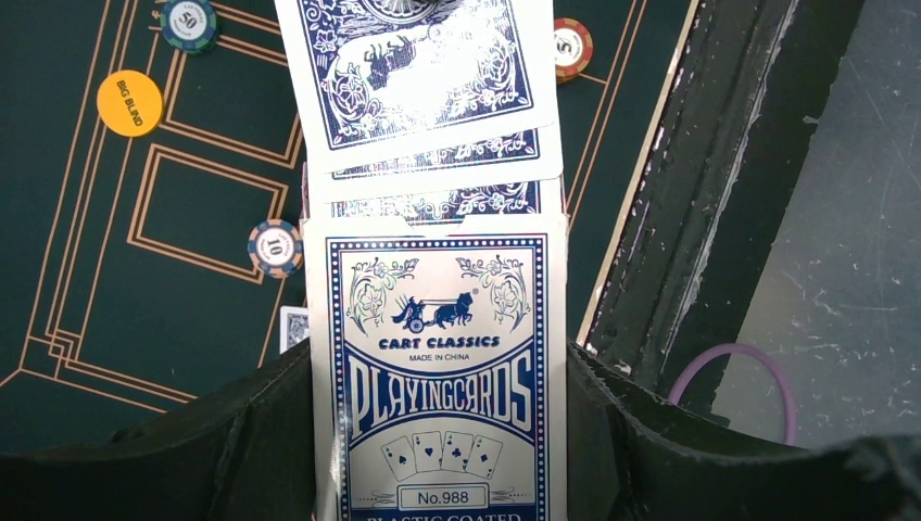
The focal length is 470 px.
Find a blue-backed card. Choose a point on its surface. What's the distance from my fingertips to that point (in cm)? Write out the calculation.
Where the fingertips would meet: at (442, 341), depth ≈ 14.8 cm
Blue-backed card: at (424, 76), depth ≈ 11.3 cm
Ahead = object depth - fingertip depth = 11.3 - 14.8 = -3.5 cm
Right of the fingertips ≈ -0.3 cm
Down from the fingertips ≈ -7.0 cm
Total distance = √(ahead² + right² + down²) = √((-3.5)² + (-0.3)² + (-7.0)²) = 7.8 cm
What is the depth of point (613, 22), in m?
0.343
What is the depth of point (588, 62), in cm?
32.6
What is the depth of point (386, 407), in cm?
8.6
